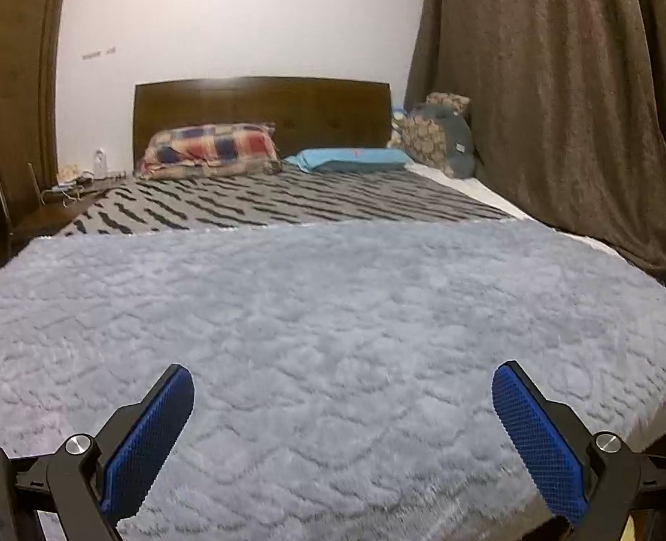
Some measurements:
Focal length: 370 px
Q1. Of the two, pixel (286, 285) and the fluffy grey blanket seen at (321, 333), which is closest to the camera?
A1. The fluffy grey blanket seen at (321, 333).

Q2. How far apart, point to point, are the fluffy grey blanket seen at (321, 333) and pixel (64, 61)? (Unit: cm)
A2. Roughly 223.0 centimeters in a straight line.

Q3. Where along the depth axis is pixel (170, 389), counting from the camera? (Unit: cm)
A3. It's roughly 9.8 centimeters from the lens.

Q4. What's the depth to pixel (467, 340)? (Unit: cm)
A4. Its depth is about 44.7 centimeters.

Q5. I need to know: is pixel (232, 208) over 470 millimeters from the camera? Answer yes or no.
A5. Yes.

